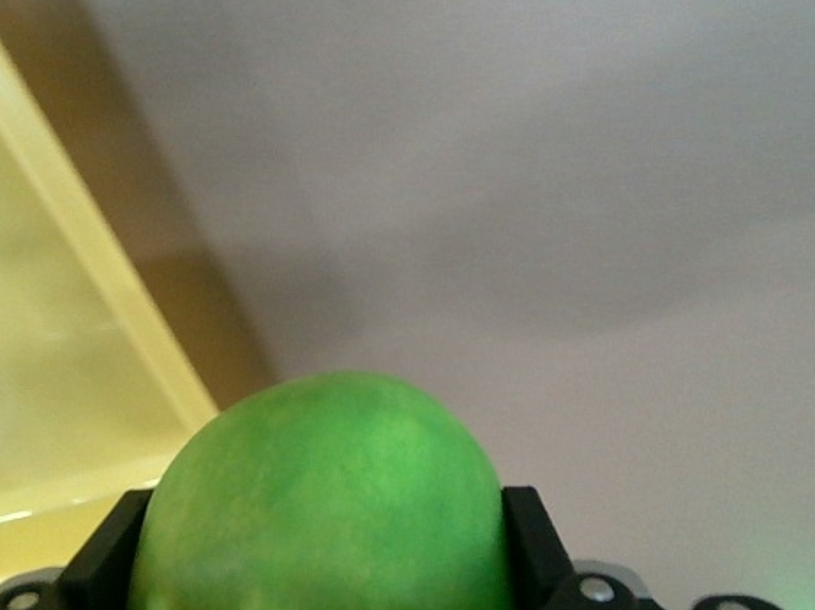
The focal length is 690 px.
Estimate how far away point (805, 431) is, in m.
0.310
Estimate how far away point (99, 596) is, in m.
0.118
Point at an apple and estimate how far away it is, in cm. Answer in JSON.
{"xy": [323, 535], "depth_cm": 11.6}
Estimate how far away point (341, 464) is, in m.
0.125
